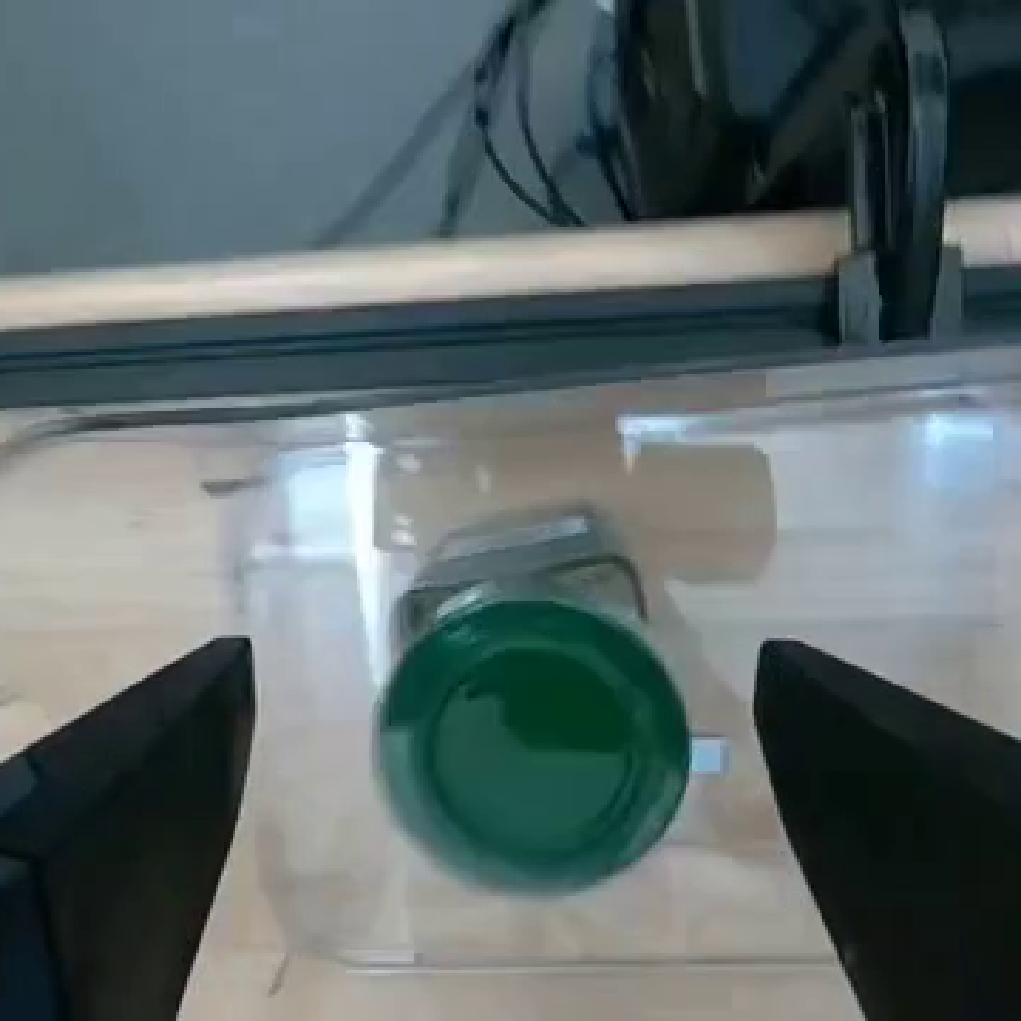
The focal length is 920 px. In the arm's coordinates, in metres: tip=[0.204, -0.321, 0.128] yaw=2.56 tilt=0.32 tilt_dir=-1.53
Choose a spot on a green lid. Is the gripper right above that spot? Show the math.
Green lid: at (531, 724)
Going straight down, the gripper lands at: (521, 630)
Offset right in the image ≈ 0.002 m
Offset up in the image ≈ -0.013 m
Image right, in the arm's axes = (cos(yaw), sin(yaw)) = (cos(2.56), sin(2.56)) = (-0.836, 0.549)
Image up, in the arm's axes = (-sin(yaw), cos(yaw)) = (-0.549, -0.836)
Move = offset right × image right + offset up × image up = 0.002 × (-0.836, 0.549) + (-0.013) × (-0.549, -0.836) = (0.005, 0.012) m
Goal = tip + move = (0.204, -0.321) + (0.005, 0.012) = (0.209, -0.309) m
Distance to move = √(0.005² + 0.012²) = 0.013 m
Lined up (within 0.02 m)? 0.013 < 0.02, so yes
